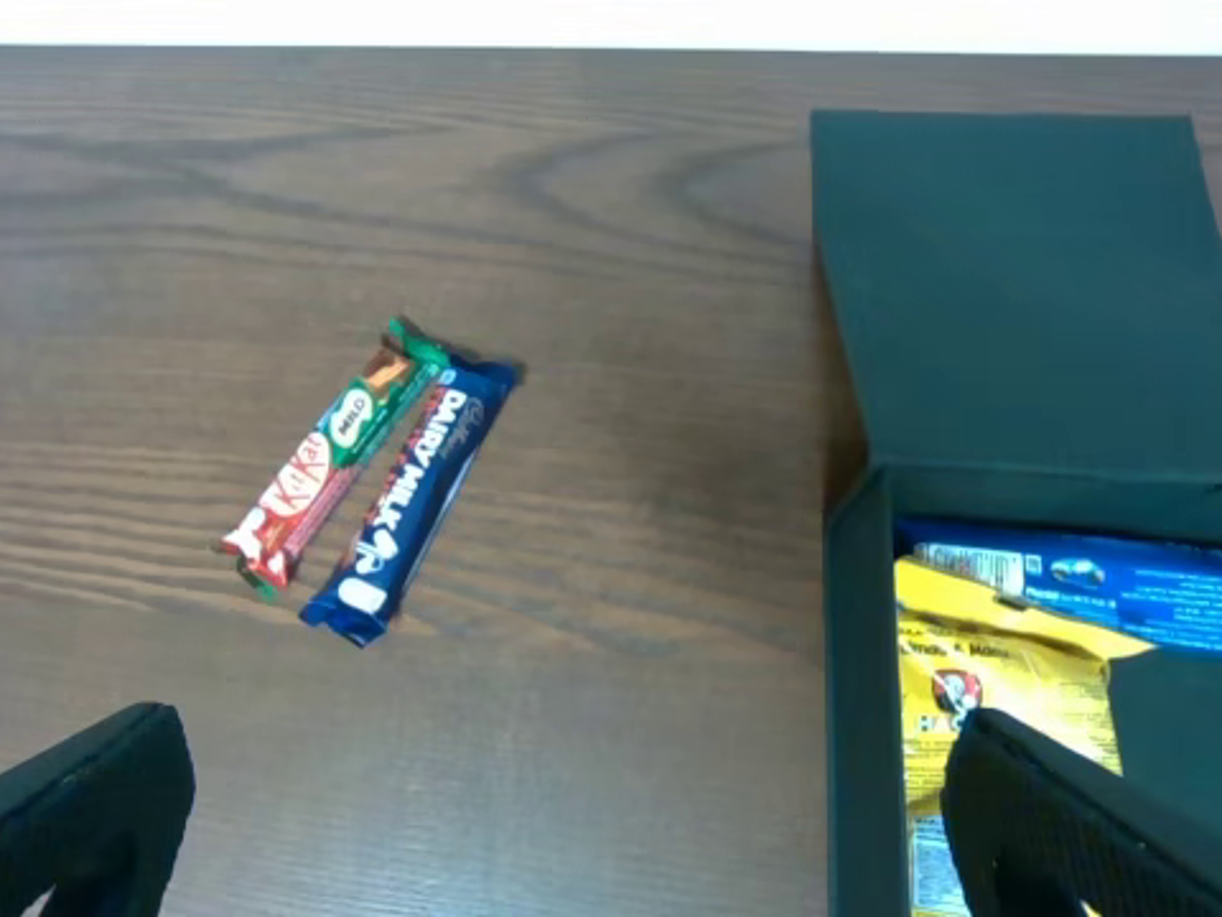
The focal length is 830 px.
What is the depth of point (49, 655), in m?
0.380
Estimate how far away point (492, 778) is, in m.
0.347
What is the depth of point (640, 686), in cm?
35.6
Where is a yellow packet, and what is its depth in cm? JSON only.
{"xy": [1006, 658], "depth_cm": 30.9}
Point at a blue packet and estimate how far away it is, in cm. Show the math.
Position in the image: (1205, 599)
Endpoints: (1118, 629), (1136, 542)
Size in the image = sqrt((1136 - 1118)**2 + (629 - 542)**2) = 89 px
Real size ~ 3.6 cm
Distance from the camera = focal length * real size / size in the image = 830 * 3.6 / 89 = 33.6 cm
